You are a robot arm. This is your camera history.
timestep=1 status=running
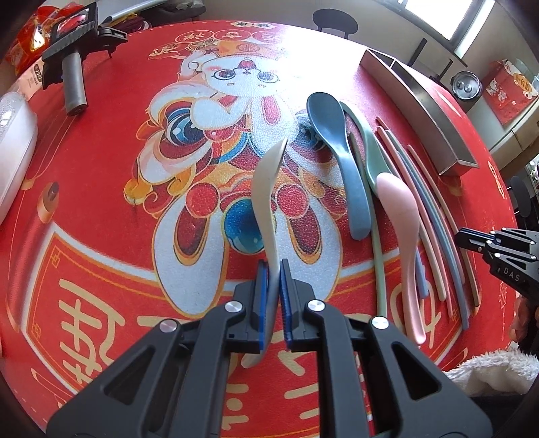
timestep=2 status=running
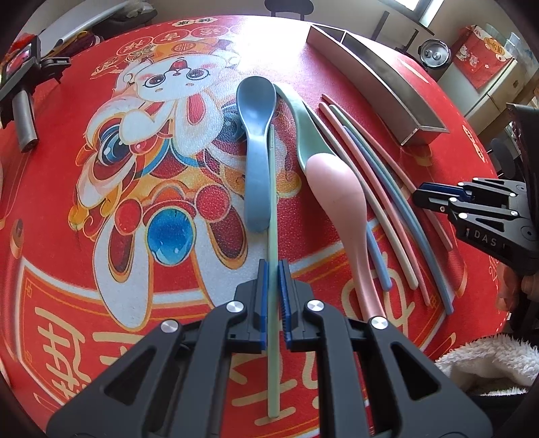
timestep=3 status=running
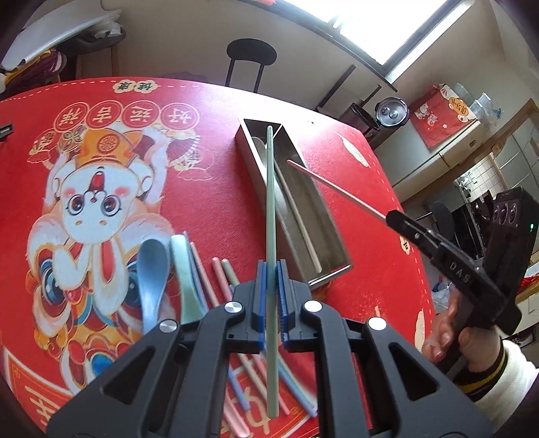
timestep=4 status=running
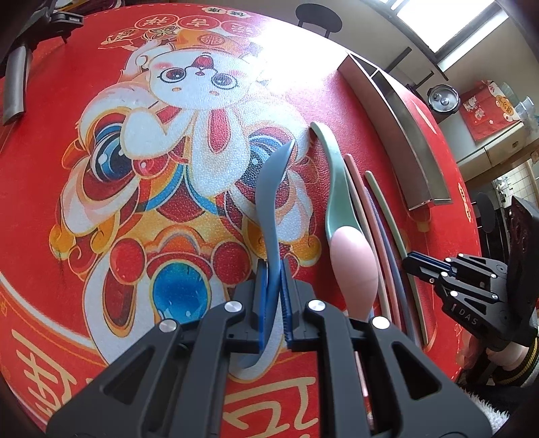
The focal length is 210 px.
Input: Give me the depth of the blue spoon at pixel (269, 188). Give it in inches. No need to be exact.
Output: 5 inches
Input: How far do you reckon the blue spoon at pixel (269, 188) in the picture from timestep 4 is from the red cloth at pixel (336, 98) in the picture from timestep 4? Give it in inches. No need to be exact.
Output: 8 inches
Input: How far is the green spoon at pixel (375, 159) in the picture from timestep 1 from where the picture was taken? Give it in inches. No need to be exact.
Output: 7 inches
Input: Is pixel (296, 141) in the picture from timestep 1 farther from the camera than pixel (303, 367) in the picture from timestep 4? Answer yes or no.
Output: yes
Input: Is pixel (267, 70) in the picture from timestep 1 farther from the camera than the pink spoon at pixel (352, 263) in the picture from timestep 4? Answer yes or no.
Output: yes
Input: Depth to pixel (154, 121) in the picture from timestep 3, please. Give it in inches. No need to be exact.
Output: 11 inches
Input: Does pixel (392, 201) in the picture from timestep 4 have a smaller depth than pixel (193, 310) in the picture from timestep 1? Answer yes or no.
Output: no
